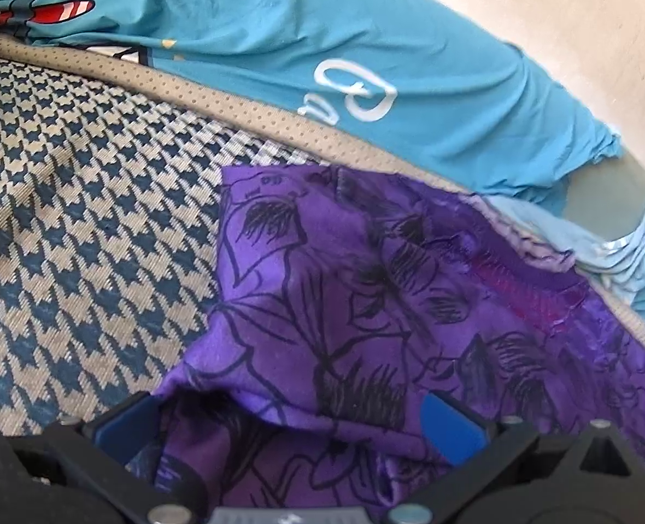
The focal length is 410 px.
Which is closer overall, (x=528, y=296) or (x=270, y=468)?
(x=270, y=468)

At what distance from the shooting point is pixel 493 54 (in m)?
0.333

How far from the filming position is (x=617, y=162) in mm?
364

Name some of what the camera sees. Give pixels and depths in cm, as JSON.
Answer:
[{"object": "purple floral garment", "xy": [367, 317], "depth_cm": 20.5}, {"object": "houndstooth bed cover", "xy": [23, 263], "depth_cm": 16.8}]

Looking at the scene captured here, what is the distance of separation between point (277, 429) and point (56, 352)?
106 mm

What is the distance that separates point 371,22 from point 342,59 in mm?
46

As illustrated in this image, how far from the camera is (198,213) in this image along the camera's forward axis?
0.240 metres

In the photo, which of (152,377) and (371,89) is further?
(371,89)

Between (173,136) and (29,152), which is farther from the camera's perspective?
(173,136)

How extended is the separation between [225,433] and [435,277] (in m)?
0.162

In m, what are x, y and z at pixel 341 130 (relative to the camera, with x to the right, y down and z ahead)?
(0.018, -0.117, 0.347)

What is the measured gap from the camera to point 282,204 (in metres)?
0.225

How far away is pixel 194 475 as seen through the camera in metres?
0.131

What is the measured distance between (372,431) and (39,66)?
16.12 inches

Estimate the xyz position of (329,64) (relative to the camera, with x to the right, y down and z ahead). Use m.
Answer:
(0.009, -0.179, 0.337)

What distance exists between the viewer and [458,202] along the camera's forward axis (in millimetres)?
316

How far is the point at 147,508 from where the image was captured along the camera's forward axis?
2.25 inches

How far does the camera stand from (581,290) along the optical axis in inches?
13.86
